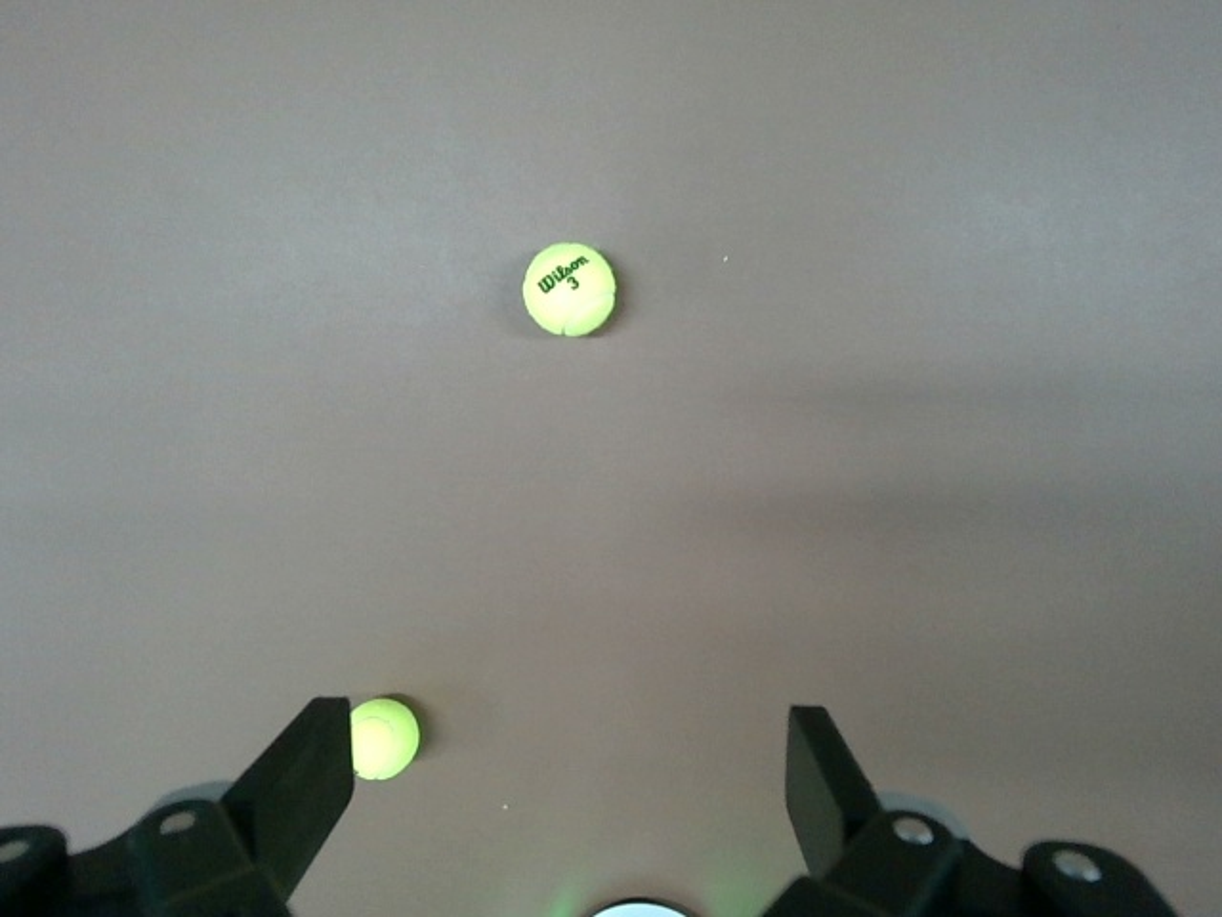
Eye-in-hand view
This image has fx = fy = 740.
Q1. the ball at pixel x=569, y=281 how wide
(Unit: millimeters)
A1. 67 millimeters

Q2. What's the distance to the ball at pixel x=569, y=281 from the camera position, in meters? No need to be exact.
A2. 0.53 meters

